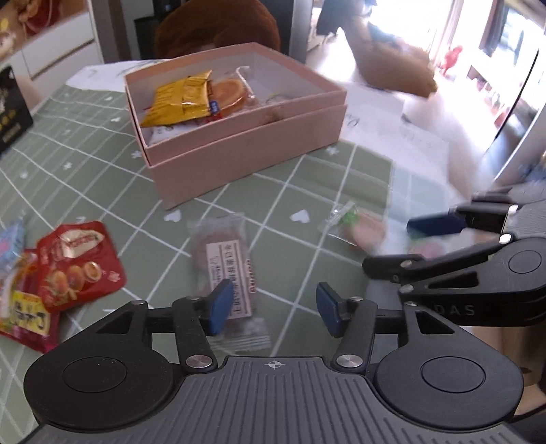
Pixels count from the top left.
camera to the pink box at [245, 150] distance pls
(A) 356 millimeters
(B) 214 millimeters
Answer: (B)
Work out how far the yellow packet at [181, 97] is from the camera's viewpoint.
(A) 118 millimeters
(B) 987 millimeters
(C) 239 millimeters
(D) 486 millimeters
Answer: (C)
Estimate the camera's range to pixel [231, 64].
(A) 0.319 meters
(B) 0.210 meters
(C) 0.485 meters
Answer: (A)
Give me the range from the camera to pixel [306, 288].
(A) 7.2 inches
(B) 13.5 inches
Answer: (A)
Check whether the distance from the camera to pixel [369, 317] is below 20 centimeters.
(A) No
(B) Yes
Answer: (B)
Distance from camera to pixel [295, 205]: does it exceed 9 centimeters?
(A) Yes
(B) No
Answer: (A)
